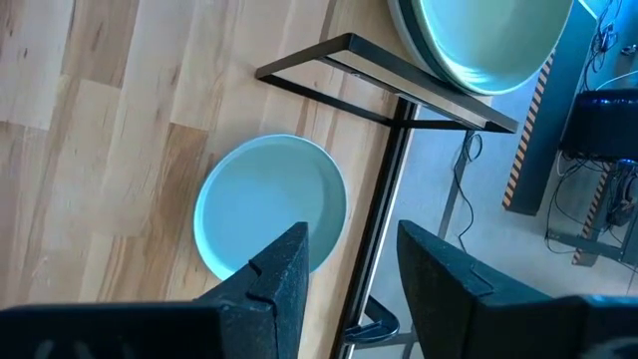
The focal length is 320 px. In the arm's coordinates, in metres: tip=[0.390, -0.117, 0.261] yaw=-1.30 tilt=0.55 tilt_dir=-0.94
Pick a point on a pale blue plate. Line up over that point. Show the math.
Pale blue plate: at (273, 187)
Where the gripper would land: (206, 158)
Offset right in the image ~ 0.074 m
Offset up in the image ~ -0.038 m
Image right, in the arm's axes = (cos(yaw), sin(yaw)) = (cos(-1.30), sin(-1.30)) = (0.267, -0.964)
Image up, in the arm's axes = (-sin(yaw), cos(yaw)) = (0.964, 0.267)
Move = offset right * image right + offset up * image up = 0.074 * (0.267, -0.964) + (-0.038) * (0.964, 0.267) = (-0.017, -0.081) m
New position = tip + move = (0.390, -0.117) + (-0.017, -0.081) = (0.373, -0.198) m
Length of the move = sqrt((-0.017)**2 + (-0.081)**2) = 0.083 m
Already lined up (within 0.02 m)? 0.083 >= 0.02, so no
